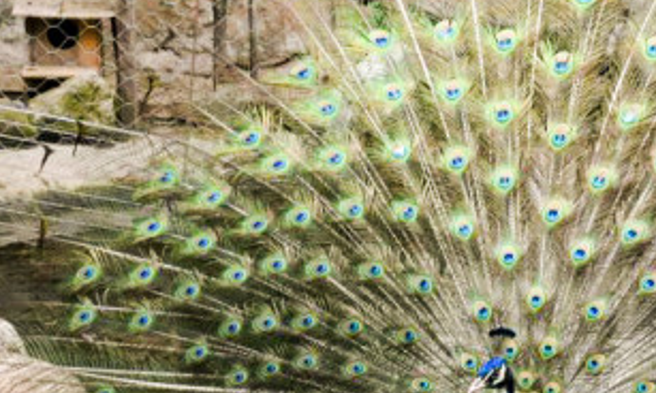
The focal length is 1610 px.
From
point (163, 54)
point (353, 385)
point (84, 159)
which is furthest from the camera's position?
point (163, 54)

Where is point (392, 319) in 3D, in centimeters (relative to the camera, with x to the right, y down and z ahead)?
(18, 34, 444)

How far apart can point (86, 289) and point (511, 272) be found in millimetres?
1362

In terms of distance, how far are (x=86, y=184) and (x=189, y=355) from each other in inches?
128

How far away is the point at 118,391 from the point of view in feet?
15.1

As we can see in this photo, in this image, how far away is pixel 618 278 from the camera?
436 centimetres

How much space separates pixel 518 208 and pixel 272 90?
1.06 m

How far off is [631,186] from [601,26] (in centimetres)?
50

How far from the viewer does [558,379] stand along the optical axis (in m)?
4.24

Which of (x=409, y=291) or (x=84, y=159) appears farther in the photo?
(x=84, y=159)

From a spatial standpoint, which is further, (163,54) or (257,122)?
(163,54)

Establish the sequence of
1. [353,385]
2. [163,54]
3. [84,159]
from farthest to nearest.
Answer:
[163,54], [84,159], [353,385]

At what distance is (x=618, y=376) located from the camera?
4.25 m

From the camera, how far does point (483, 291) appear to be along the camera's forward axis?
437cm

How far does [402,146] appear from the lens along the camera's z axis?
15.0 feet

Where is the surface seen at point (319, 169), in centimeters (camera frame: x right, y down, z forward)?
(-2, -8, 468)

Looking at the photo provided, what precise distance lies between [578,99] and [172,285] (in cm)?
131

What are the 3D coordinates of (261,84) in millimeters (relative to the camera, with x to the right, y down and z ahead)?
(-208, -352, 5096)

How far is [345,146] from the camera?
15.4 feet

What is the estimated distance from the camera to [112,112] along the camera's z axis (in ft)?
30.5

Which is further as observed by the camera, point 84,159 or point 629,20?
point 84,159

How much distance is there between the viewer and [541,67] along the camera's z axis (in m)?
4.61

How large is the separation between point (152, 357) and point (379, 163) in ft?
2.84
